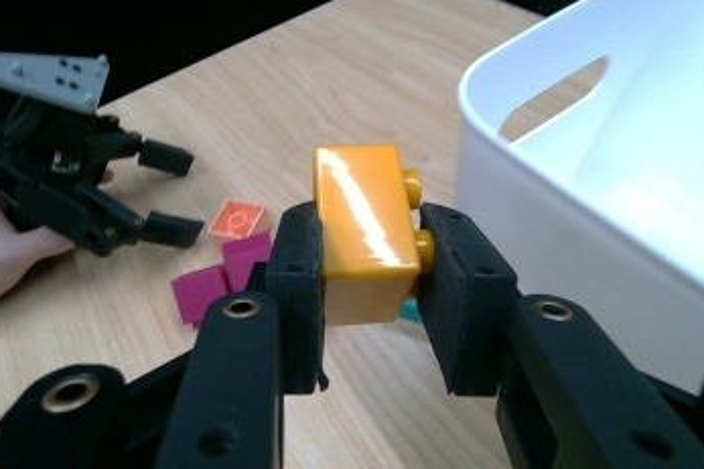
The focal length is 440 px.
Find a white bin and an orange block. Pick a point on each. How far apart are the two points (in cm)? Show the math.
White bin: at (638, 143), depth: about 27.6 cm
Orange block: at (364, 230), depth: about 9.9 cm
Offset in the image plane: about 19.2 cm
Depth offset = 27.6 - 9.9 = 17.7 cm
Straight-line distance = sqrt(offset in the image plane^2 + depth offset^2) = sqrt(19.2^2 + 17.7^2) = 26.1 cm
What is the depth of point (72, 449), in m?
0.050
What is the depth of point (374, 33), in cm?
49.2
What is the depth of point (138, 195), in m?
0.373
